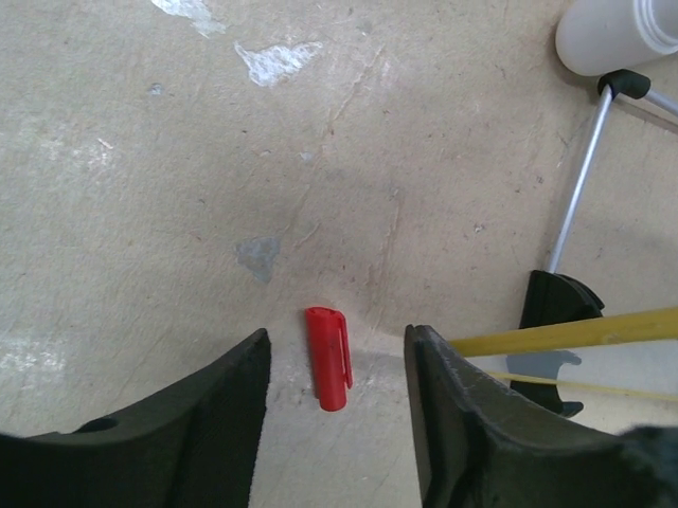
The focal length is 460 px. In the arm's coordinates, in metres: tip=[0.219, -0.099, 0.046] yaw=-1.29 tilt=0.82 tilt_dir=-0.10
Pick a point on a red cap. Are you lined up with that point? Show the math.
Red cap: at (327, 327)
Going straight down, the gripper lands at: (319, 313)
Offset right in the picture ~ 0.002 m
Offset up in the picture ~ -0.006 m
Picture right, in the arm's axes = (cos(yaw), sin(yaw)) = (cos(-1.29), sin(-1.29)) = (0.277, -0.961)
Picture up, in the arm's axes = (-sin(yaw), cos(yaw)) = (0.961, 0.277)
Move = offset right * picture right + offset up * picture up = 0.002 * (0.277, -0.961) + (-0.006) * (0.961, 0.277) = (-0.005, -0.004) m
Goal = tip + move = (0.219, -0.099) + (-0.005, -0.004) = (0.214, -0.103) m
Length of the move = sqrt((-0.005)**2 + (-0.004)**2) = 0.006 m
Lined up (within 0.02 m)? 0.006 < 0.02, so yes
